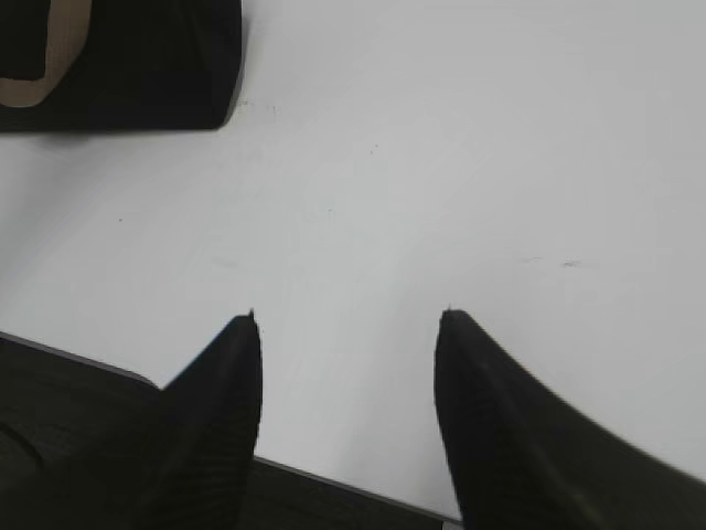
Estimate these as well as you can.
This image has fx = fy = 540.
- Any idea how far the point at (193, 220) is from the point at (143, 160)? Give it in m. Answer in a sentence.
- The distance of the point at (193, 220) from the point at (143, 160) is about 0.072 meters.
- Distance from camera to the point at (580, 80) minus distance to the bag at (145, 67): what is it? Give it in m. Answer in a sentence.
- The offset in depth of the point at (580, 80) relative to the bag at (145, 67) is 0.070 meters.
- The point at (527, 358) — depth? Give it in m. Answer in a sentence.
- The point at (527, 358) appears at a camera distance of 0.338 meters.
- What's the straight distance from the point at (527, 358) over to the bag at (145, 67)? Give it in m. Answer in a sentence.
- Measured in 3D, the distance from the point at (527, 358) to the bag at (145, 67) is 0.330 meters.
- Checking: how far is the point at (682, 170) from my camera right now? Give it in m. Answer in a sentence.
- The range from the camera to the point at (682, 170) is 0.411 meters.
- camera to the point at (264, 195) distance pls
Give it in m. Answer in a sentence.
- The point at (264, 195) appears at a camera distance of 0.402 meters.
